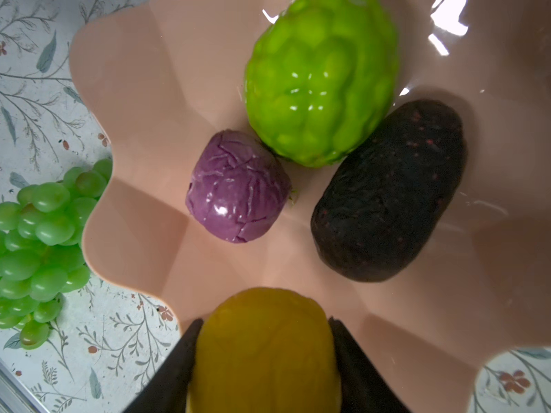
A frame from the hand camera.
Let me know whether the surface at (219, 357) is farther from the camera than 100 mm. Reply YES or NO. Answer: NO
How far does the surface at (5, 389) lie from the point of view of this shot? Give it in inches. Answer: 9.7 in, roughly.
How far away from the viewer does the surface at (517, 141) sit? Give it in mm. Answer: That's 105 mm.
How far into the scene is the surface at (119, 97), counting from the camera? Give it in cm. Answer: Around 12.3 cm.
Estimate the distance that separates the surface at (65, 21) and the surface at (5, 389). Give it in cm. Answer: It comes to 35.7 cm.
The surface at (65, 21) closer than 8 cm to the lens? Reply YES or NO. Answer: NO
